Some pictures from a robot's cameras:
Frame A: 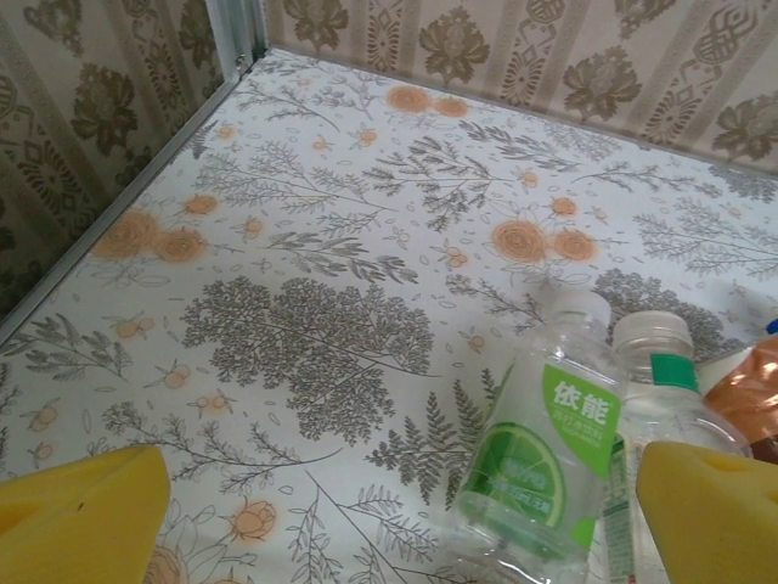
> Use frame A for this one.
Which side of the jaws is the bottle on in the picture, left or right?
right
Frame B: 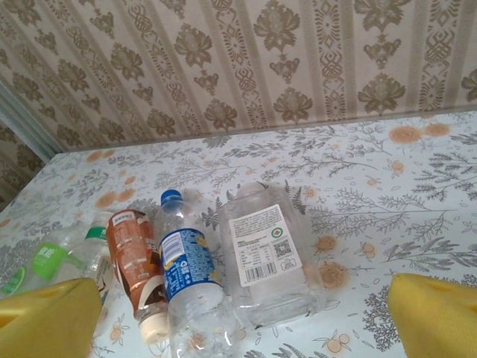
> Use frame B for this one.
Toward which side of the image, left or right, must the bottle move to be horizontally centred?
right
